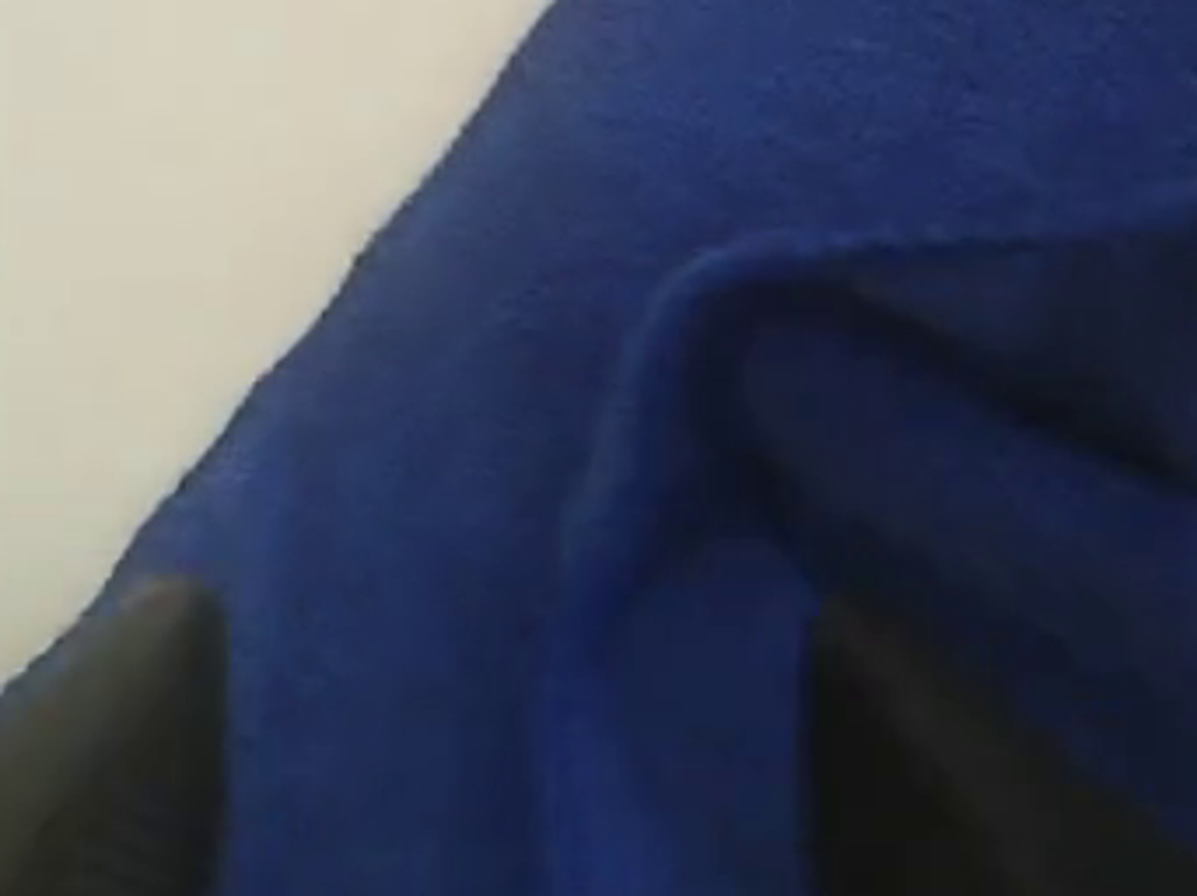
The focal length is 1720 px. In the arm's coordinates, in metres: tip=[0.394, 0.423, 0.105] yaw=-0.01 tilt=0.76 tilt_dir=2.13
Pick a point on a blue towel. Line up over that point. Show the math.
Blue towel: at (1044, 204)
Where the gripper would land: (846, 728)
Gap right in the picture ≈ 0.026 m
Gap up in the picture ≈ 0.058 m
Picture right, in the arm's axes = (cos(yaw), sin(yaw)) = (cos(-0.01), sin(-0.01)) = (1.000, -0.010)
Picture up, in the arm's axes = (-sin(yaw), cos(yaw)) = (0.010, 1.000)
Move = gap right × picture right + gap up × picture up = 0.026 × (1.000, -0.010) + 0.058 × (0.010, 1.000) = (0.027, 0.058) m
Goal = tip + move = (0.394, 0.423) + (0.027, 0.058) = (0.421, 0.481) m
Length of the move = √(0.027² + 0.058²) = 0.064 m
Already lined up (within 0.02 m)? 0.064 ≥ 0.02, so no
